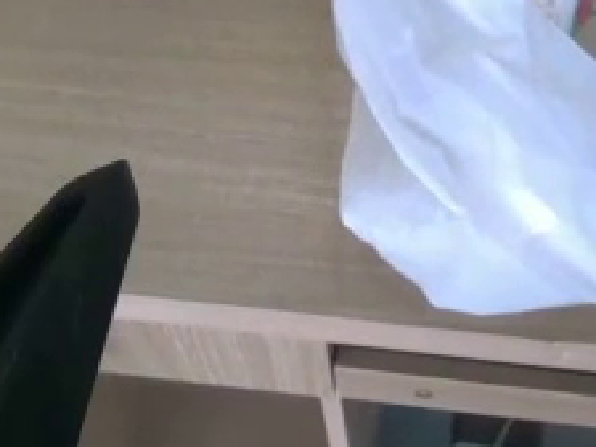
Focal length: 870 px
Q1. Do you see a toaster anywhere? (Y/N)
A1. N

